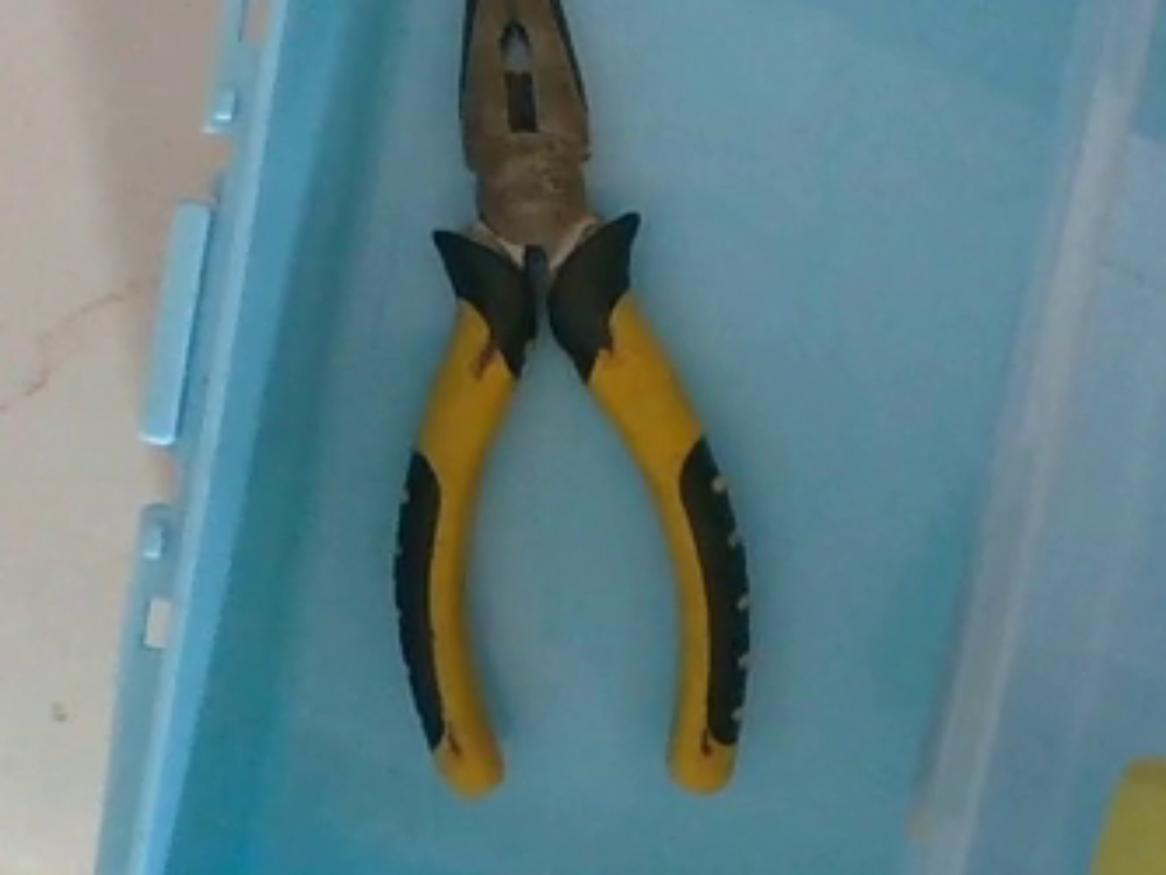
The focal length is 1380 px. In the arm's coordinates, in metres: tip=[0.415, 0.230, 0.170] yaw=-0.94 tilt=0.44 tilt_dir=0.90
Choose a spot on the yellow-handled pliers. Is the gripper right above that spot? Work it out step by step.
Yellow-handled pliers: pixel (533, 246)
Going straight down, the gripper lands at: (513, 492)
Error right in the picture ≈ 0.003 m
Error up in the picture ≈ 0.042 m
Picture right, in the arm's axes = (cos(yaw), sin(yaw)) = (cos(-0.94), sin(-0.94)) = (0.590, -0.808)
Picture up, in the arm's axes = (-sin(yaw), cos(yaw)) = (0.808, 0.590)
Move = error right * picture right + error up * picture up = 0.003 * (0.590, -0.808) + 0.042 * (0.808, 0.590) = (0.036, 0.022) m
New position = tip + move = (0.415, 0.230) + (0.036, 0.022) = (0.451, 0.252) m
Distance to move = sqrt(0.036^2 + 0.022^2) = 0.042 m
Lined up (within 0.02 m)? 0.042 >= 0.02, so no
